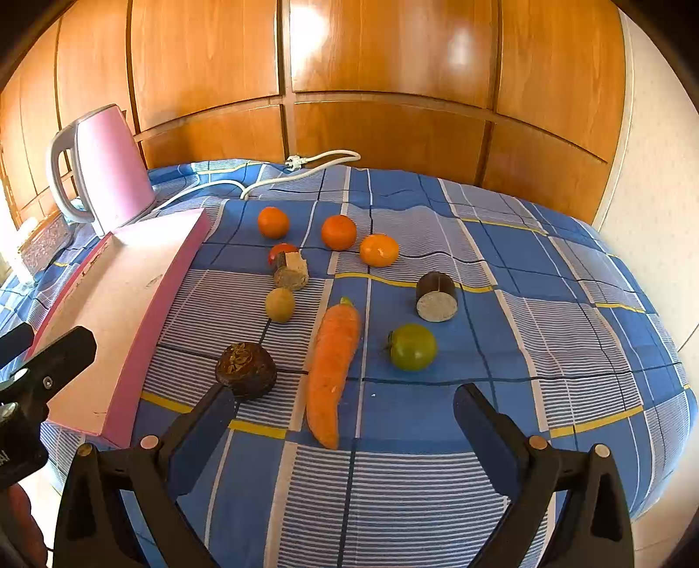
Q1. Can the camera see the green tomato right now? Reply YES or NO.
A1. YES.

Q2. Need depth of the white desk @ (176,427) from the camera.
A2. No white desk in view.

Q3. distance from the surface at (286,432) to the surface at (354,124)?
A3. Roughly 49.4 centimetres.

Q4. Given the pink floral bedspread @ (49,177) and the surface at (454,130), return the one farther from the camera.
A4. Not in view.

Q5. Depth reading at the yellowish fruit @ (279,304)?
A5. Roughly 20.6 centimetres.

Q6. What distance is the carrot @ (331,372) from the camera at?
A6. Roughly 16.0 centimetres.

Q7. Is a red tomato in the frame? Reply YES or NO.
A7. YES.

